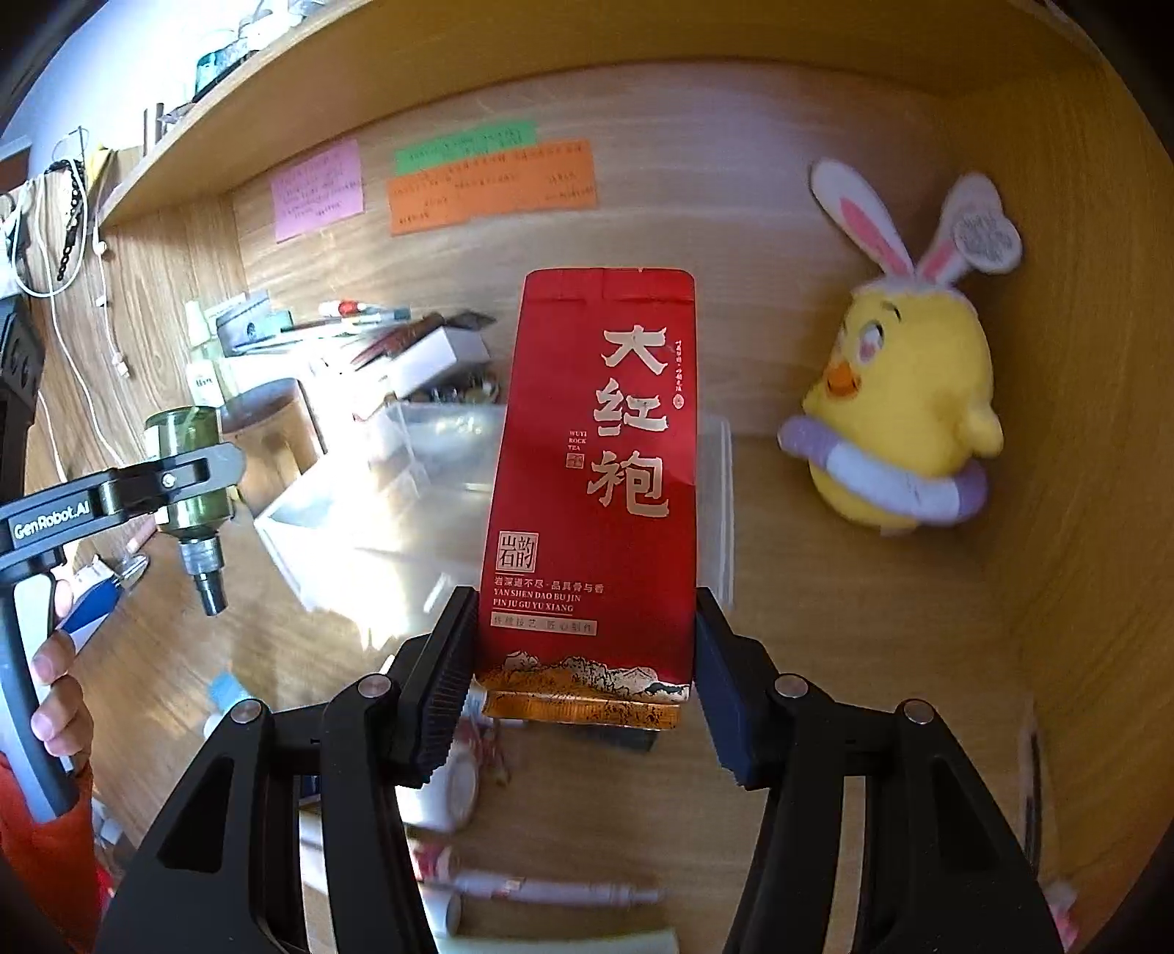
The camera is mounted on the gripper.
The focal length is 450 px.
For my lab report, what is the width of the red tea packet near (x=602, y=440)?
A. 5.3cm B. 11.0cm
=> A.
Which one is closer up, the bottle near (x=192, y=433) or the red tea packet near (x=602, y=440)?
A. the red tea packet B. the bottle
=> A.
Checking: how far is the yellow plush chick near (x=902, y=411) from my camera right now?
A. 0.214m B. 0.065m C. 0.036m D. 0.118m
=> A.
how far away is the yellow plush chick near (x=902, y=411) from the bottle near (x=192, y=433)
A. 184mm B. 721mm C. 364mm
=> C.
